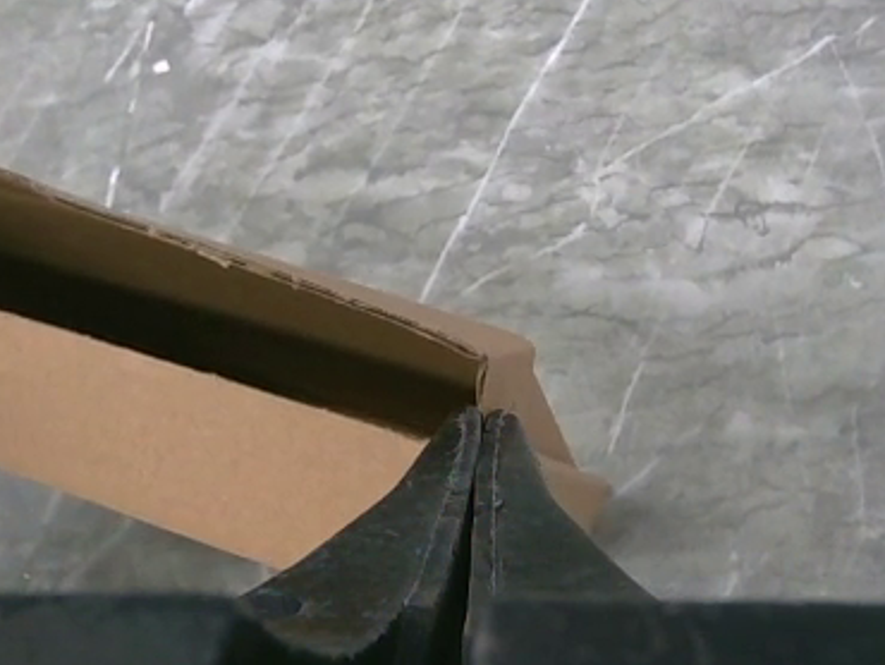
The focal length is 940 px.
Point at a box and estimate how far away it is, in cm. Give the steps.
Location: (228, 398)
Endpoints: (100, 504), (188, 238)
Size in pixels = sqrt((188 - 100)**2 + (504 - 238)**2) = 280 px
Real size ~ 5.2 cm
Distance = focal length * real size / size in pixels = 940 * 5.2 / 280 = 17.5 cm
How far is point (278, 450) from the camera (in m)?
0.163
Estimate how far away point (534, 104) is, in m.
0.327
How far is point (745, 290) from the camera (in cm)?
29.7
